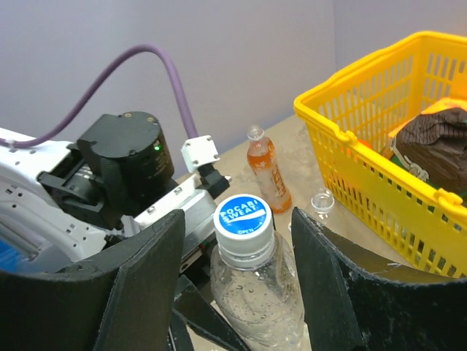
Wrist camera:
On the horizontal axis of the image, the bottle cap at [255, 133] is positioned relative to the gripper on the right.
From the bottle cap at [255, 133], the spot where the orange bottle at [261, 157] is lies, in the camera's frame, 0.011 m right, 0.043 m down and 0.011 m forward.
